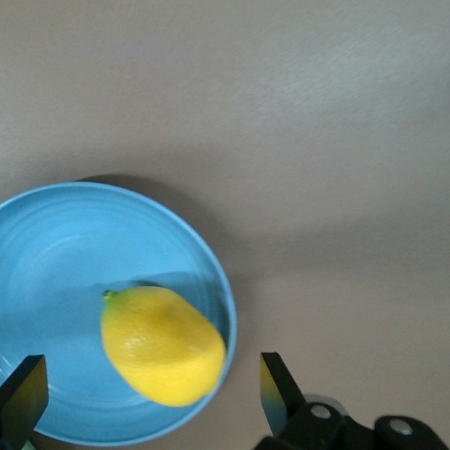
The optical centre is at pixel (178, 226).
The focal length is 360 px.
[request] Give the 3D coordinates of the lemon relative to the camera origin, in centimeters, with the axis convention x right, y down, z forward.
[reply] (-0.9, 6.8, 20.5)
